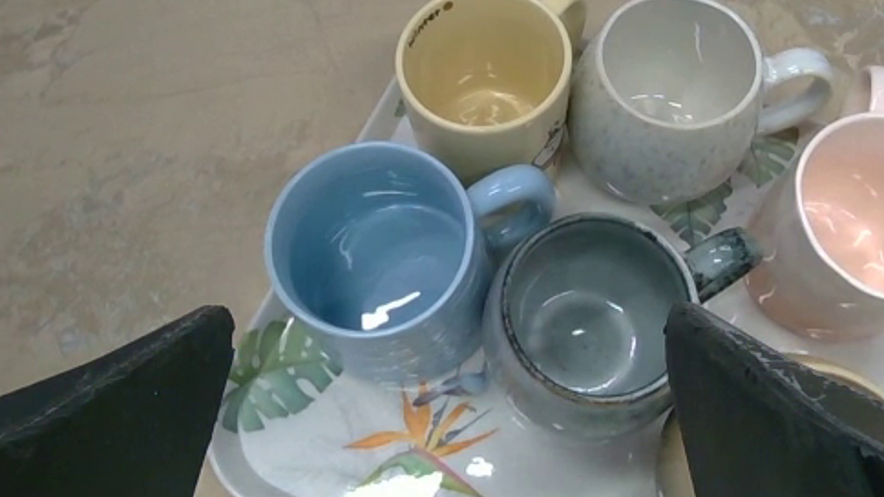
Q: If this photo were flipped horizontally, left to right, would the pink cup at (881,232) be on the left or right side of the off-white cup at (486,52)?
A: Left
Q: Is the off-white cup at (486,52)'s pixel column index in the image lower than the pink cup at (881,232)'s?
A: Yes
